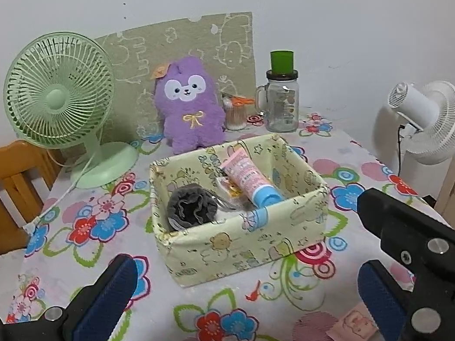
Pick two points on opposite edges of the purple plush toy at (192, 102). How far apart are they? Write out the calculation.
Physical span ≈ 13.3 cm
Edges: (160, 112), (217, 95)
Apparent span = √((217 - 160)² + (112 - 95)²) = 59 px
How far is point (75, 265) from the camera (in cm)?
33.5
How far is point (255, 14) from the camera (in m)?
0.569
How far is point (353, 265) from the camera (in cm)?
31.3
